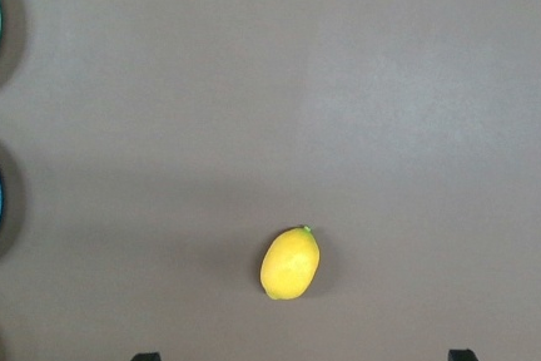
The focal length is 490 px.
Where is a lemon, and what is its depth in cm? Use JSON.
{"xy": [289, 266], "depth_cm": 53.0}
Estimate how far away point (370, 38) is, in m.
0.582
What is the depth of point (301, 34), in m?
0.580
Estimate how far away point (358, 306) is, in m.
0.616
